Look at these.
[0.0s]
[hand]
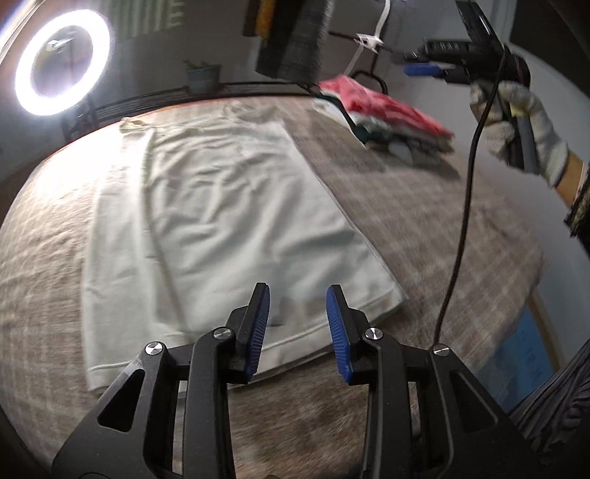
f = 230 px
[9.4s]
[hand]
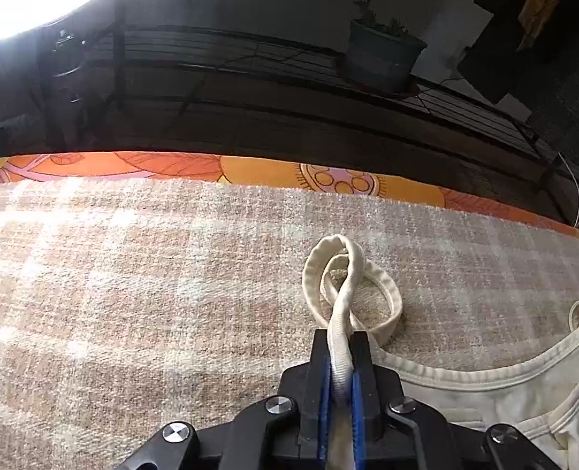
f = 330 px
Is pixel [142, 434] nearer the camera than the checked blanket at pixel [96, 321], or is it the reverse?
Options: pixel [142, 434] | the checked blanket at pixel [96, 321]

pixel [142, 434]

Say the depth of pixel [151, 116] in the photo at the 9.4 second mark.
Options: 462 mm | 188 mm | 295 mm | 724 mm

724 mm

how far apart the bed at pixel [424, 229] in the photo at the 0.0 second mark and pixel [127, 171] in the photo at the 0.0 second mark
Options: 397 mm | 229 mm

397 mm

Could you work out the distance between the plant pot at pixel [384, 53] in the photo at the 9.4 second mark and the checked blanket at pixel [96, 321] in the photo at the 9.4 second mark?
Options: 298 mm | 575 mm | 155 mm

575 mm

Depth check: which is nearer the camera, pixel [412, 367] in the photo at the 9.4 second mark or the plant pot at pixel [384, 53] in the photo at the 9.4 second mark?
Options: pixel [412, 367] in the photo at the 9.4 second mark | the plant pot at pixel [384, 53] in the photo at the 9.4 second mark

pixel [412, 367] in the photo at the 9.4 second mark

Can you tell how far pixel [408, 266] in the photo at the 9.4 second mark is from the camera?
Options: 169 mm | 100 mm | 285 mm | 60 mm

169 mm

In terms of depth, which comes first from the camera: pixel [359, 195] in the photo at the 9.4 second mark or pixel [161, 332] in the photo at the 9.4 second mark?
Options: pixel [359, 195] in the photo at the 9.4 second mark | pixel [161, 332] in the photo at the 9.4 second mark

pixel [161, 332] in the photo at the 9.4 second mark

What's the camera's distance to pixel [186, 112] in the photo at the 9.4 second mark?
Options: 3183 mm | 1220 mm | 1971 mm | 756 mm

756 mm

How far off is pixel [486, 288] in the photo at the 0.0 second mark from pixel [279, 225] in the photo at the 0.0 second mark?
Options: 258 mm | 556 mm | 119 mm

258 mm

